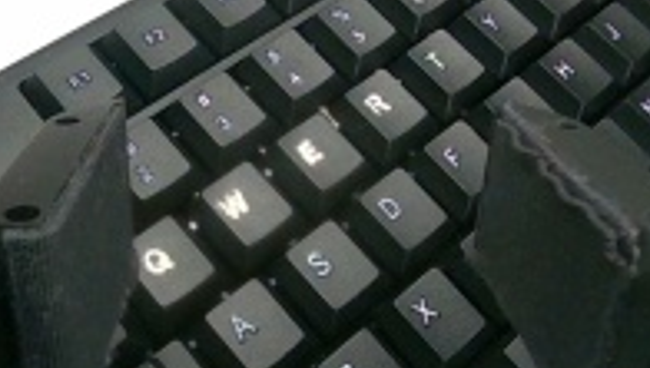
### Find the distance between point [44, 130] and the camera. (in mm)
It's 95 millimeters away.

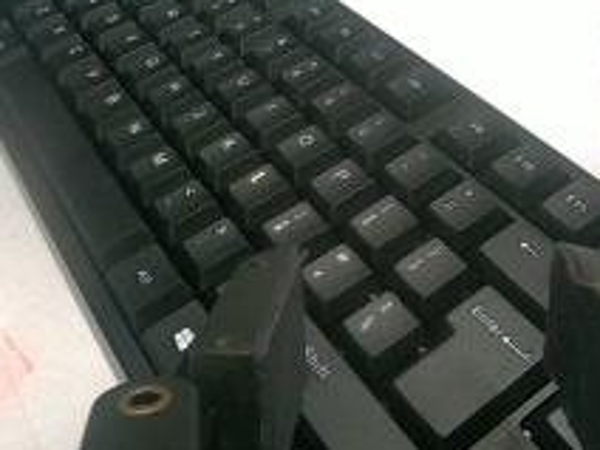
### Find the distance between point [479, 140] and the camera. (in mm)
It's 170 millimeters away.

